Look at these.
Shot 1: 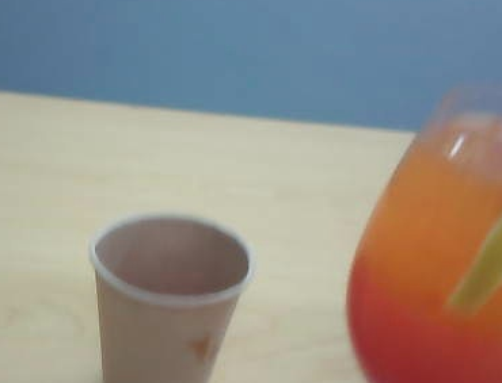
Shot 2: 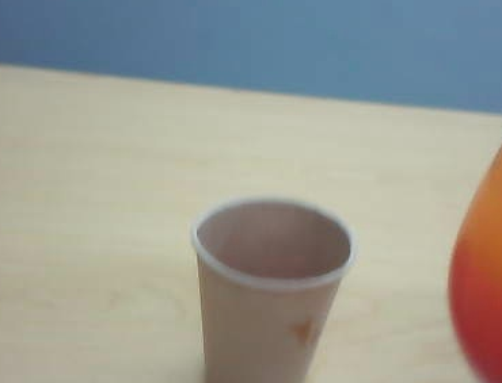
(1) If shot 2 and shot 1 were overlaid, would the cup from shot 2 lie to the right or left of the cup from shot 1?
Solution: right
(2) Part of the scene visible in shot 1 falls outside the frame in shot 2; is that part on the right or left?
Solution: right
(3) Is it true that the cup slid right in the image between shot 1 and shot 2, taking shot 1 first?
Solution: yes
